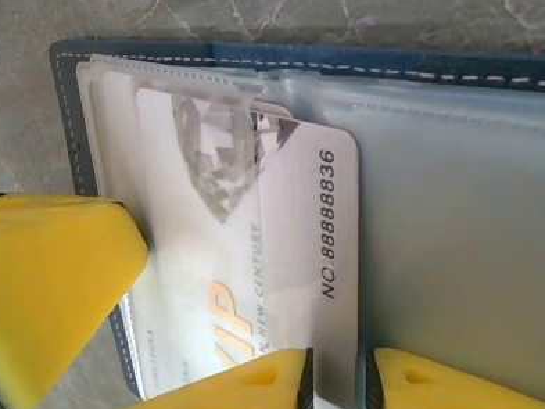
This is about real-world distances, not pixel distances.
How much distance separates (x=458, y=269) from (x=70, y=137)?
111 millimetres

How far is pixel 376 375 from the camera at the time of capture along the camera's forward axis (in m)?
0.081

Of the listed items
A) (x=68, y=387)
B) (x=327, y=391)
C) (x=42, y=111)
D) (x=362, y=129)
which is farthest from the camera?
(x=68, y=387)

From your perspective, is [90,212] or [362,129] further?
[90,212]

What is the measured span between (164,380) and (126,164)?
0.201ft

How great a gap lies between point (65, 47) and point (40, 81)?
2.2 centimetres

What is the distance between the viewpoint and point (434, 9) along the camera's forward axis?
0.069 meters

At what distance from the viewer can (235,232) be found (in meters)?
0.102

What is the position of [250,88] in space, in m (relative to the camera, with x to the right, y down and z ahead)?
(-0.003, -0.019, 0.089)

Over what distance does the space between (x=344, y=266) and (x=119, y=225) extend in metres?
0.056

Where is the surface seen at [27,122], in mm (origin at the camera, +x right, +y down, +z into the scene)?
(-72, -25, 169)

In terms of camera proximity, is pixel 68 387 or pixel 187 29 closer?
pixel 187 29

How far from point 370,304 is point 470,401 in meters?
0.021

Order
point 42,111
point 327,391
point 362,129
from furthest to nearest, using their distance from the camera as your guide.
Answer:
1. point 42,111
2. point 327,391
3. point 362,129

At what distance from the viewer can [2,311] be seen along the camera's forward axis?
0.099m

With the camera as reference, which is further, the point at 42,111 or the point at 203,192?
the point at 42,111

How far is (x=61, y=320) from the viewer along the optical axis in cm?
10.8

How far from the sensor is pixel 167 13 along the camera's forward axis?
107 millimetres

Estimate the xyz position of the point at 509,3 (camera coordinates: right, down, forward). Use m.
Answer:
(0.029, -0.025, 0.062)

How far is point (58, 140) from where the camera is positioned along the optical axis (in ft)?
0.523

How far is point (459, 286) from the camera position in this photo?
2.88 inches

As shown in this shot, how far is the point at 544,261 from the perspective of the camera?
0.063m

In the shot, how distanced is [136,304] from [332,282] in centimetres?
7.7
